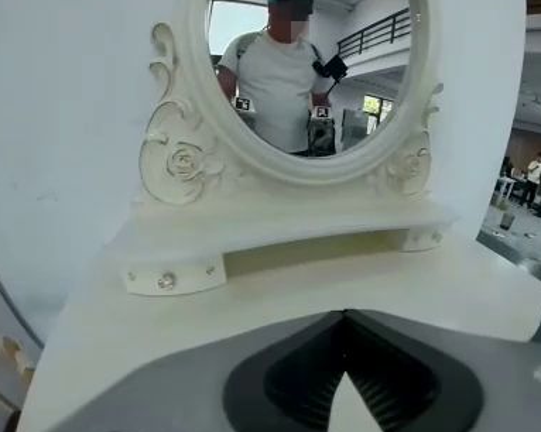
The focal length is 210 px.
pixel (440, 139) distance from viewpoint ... 18.4in
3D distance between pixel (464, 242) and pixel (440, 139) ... 13.1in
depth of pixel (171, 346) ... 11.1in
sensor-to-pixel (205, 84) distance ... 13.1in
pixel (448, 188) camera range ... 21.8in
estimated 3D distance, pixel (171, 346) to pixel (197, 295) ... 3.9in
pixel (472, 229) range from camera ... 27.5in
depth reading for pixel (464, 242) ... 18.4in
